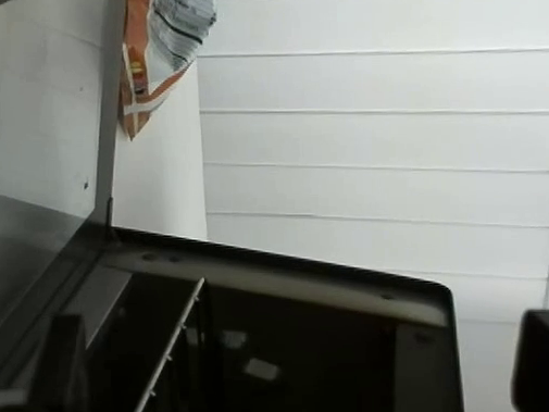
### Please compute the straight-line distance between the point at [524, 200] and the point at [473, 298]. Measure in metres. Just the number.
0.175

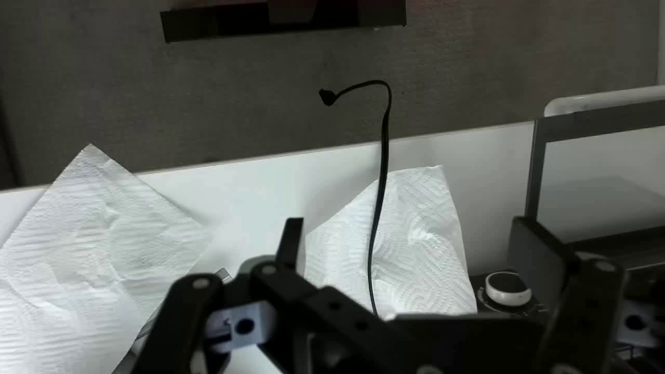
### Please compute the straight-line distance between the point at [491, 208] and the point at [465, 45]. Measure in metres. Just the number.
0.800

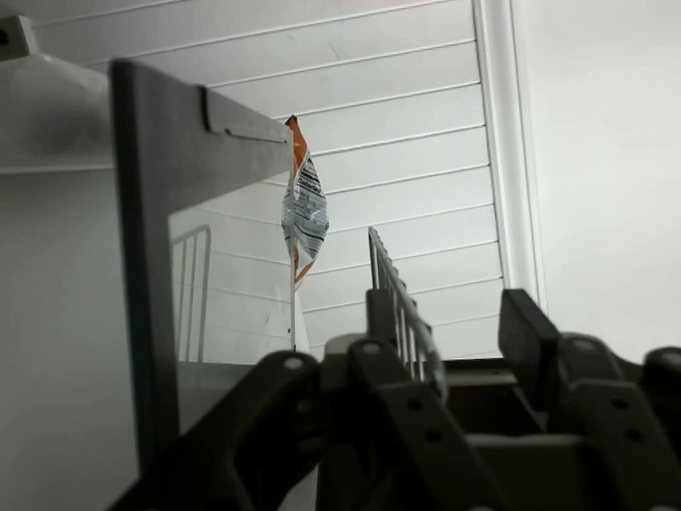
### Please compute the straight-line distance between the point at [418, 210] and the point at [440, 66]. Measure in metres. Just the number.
0.290

